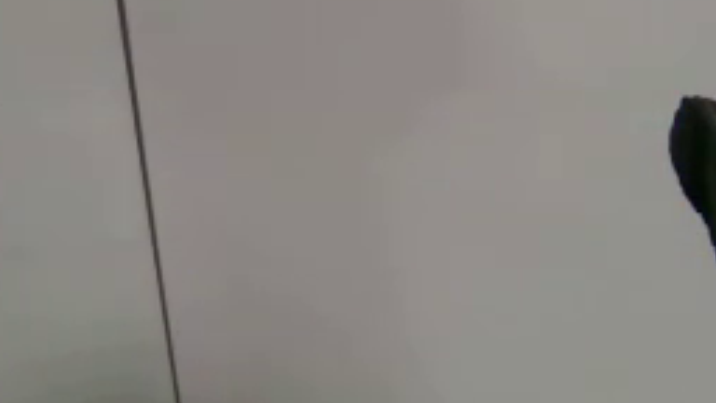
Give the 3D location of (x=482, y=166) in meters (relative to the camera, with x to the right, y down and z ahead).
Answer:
(0.049, -0.015, 0.373)

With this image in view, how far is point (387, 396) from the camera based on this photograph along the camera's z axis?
52.4cm

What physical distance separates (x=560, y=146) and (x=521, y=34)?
0.222 ft

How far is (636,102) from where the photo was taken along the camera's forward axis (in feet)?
1.161

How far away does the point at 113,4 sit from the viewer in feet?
0.925

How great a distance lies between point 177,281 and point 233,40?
14.7 cm

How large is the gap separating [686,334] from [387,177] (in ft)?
0.751

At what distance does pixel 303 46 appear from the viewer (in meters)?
0.309

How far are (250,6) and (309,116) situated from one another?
58 mm

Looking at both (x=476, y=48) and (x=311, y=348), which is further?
(x=311, y=348)

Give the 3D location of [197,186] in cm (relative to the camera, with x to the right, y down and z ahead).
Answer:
(-6.5, -0.6, 35.9)

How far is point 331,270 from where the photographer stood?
418mm

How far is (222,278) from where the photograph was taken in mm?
413

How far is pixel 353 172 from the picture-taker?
36.6cm

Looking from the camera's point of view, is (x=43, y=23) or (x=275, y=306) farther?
(x=275, y=306)

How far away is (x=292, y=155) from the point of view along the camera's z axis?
0.353 meters

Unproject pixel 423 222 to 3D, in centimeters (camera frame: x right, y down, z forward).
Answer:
(2.7, 0.9, 40.0)

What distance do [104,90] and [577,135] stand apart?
184 mm

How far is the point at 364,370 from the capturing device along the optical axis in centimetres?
49.8

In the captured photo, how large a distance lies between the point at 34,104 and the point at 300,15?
0.331ft
